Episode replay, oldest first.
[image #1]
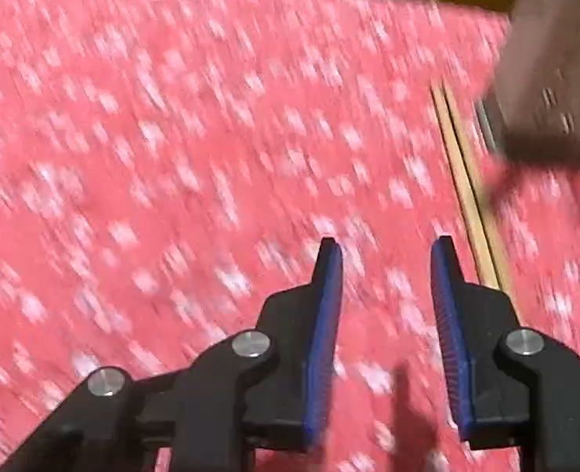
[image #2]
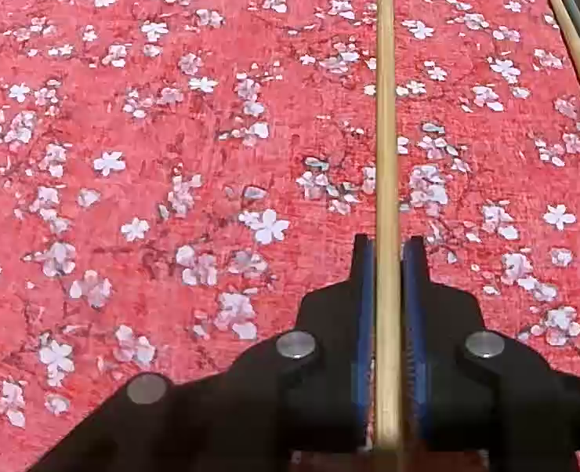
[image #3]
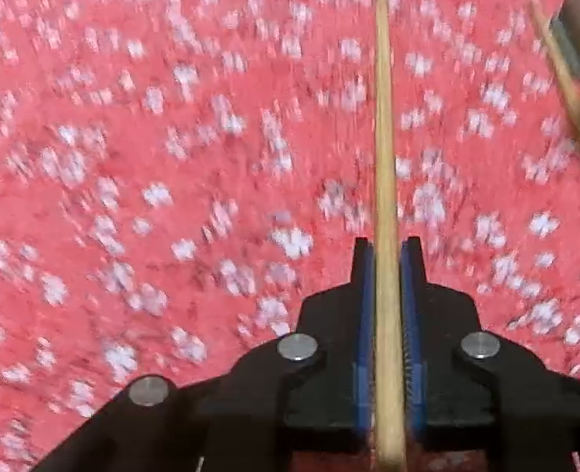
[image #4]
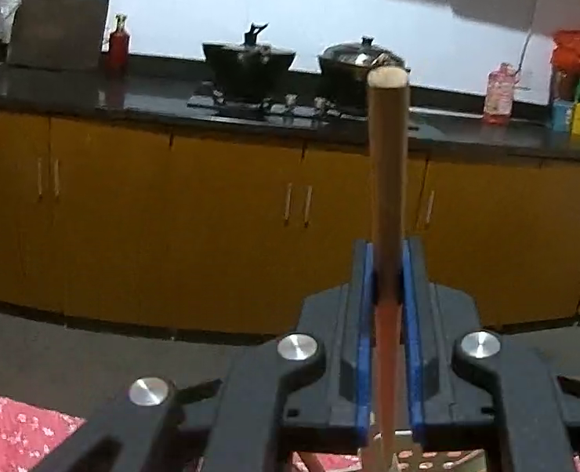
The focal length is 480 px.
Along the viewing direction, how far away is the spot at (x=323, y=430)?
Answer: About 74 mm.
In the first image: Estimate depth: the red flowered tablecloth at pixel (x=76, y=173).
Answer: Its depth is about 231 mm.
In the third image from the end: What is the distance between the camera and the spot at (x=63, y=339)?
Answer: It's roughly 124 mm from the lens.
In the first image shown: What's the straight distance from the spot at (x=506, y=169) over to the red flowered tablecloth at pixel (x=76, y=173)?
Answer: Approximately 233 mm.
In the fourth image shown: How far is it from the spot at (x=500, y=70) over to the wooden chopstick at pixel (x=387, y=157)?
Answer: That's roughly 2014 mm.
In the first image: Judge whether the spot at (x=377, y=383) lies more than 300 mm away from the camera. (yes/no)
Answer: no
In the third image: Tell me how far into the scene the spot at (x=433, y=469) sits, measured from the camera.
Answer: That's 127 mm.
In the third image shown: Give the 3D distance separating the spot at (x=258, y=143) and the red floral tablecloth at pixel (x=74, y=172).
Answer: Around 81 mm, point to point.
